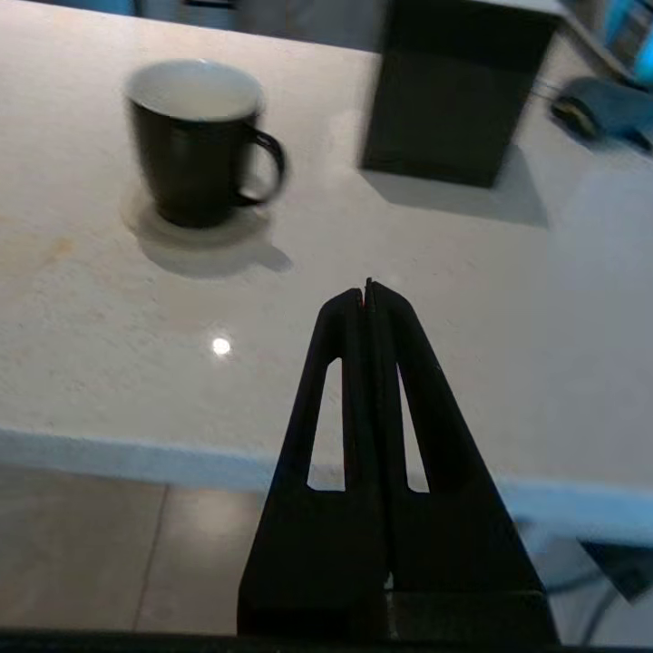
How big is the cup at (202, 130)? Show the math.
Real size ≈ 10.5 cm
Edge pixels: (177, 59), (232, 216)
Size in the image = √((232 - 177)² + (216 - 59)²) = 166 px
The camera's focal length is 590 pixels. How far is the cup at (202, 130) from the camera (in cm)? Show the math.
Depth = focal length × real size / size in the image = 590 × 10.5 / 166 = 37.3 cm
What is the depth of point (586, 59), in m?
0.74
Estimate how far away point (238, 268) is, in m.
0.38
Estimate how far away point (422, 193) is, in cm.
47.5
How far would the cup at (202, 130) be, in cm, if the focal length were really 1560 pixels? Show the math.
Depth = focal length × real size / size in the image = 1560 × 10.5 / 166 = 98.7 cm
